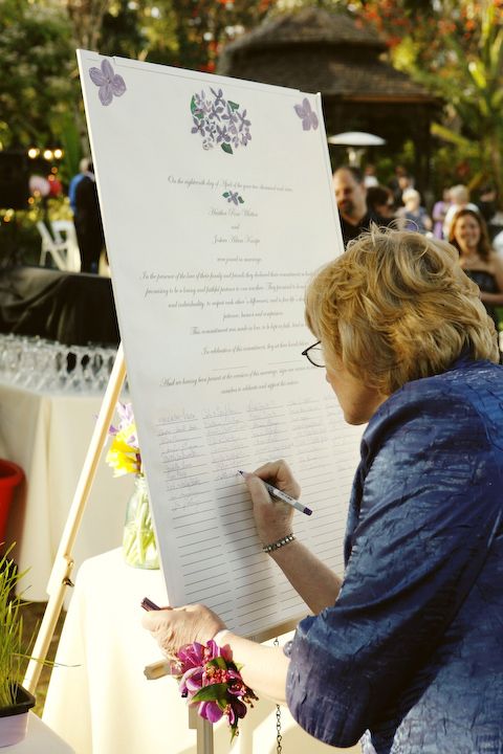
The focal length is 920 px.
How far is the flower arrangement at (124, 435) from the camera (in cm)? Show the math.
Edge pixels: (118, 402), (130, 475)
Actual span ≈ 18.4 cm
Span in the image = √((130 − 118)² + (475 − 402)²) = 74 px
Distance = focal length × actual span ÷ span in the image = 920 × 18.4 ÷ 74 = 228.8 cm
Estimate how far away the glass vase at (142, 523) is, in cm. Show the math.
Edge pixels: (138, 476), (154, 569)
Actual span ≈ 22.5 cm
Span in the image = √((154 − 138)² + (569 − 476)²) = 94 px
Distance = focal length × actual span ÷ span in the image = 920 × 22.5 ÷ 94 = 220.2 cm
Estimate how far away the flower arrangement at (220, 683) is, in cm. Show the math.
Edge pixels: (187, 645), (237, 734)
Actual span ≈ 16.2 cm
Span in the image = √((237 − 187)² + (734 − 645)²) = 102 px
Distance = focal length × actual span ÷ span in the image = 920 × 16.2 ÷ 102 = 146.1 cm
